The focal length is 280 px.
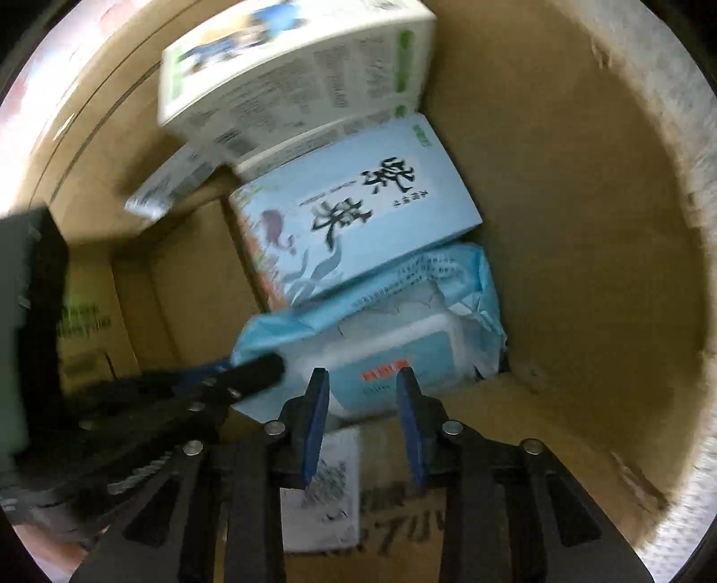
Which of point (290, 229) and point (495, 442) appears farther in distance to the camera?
point (290, 229)

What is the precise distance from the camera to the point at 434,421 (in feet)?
0.270

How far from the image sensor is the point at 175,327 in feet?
0.724

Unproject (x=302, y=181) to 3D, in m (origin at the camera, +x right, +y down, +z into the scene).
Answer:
(-0.031, -0.068, 0.147)

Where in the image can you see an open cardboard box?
[582, 224]

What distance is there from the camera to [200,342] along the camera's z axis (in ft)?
0.716

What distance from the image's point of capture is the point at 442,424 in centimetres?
7.9

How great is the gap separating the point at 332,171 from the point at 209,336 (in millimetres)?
172

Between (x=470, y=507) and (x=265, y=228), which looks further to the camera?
(x=265, y=228)

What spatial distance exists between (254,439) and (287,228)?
0.370ft

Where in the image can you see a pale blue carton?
(353, 215)

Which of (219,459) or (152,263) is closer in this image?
(219,459)

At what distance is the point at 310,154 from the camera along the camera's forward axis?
146 mm

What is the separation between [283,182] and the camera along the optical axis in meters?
0.148

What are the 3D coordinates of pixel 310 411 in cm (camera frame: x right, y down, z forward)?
(-1.6, 3.8, 8.8)

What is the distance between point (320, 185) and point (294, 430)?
0.125 metres

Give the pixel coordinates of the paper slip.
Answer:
(322, 489)

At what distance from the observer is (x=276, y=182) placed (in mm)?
149

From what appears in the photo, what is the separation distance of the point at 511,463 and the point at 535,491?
15mm

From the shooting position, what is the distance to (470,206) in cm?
13.4
